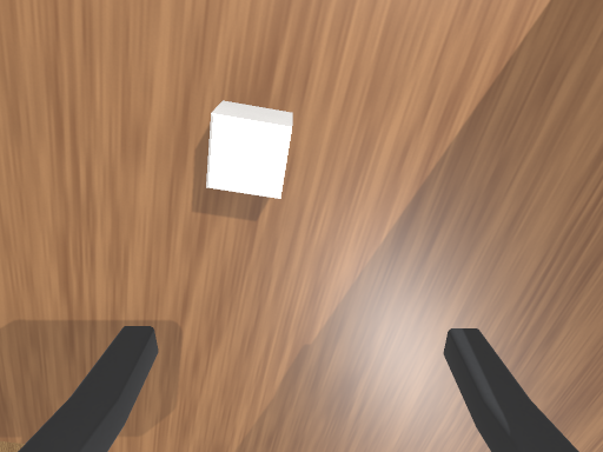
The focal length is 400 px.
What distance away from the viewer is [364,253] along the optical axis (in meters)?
0.180

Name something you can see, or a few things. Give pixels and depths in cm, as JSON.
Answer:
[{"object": "block", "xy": [249, 148], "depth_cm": 13.2}]

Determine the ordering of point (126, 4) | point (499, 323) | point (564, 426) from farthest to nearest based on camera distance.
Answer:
point (564, 426)
point (499, 323)
point (126, 4)

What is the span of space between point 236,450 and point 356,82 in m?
0.223

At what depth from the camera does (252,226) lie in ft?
0.567

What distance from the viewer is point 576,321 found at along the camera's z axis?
20.0 centimetres

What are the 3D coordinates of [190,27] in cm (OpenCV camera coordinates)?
(-3.8, -6.9, 13.7)

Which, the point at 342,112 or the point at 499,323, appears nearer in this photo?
the point at 342,112

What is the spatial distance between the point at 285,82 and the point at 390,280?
0.101 metres

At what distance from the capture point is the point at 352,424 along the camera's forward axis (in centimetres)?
23.4

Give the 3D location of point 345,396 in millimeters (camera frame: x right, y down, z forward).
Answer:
(25, 96, 223)

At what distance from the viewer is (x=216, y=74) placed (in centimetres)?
14.4

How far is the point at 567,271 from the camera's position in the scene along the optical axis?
18.6cm

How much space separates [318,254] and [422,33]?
9.7cm

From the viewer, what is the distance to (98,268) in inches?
7.15

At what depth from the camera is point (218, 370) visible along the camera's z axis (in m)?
0.212

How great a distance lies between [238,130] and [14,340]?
17.0cm

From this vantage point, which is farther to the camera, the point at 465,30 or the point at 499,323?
the point at 499,323
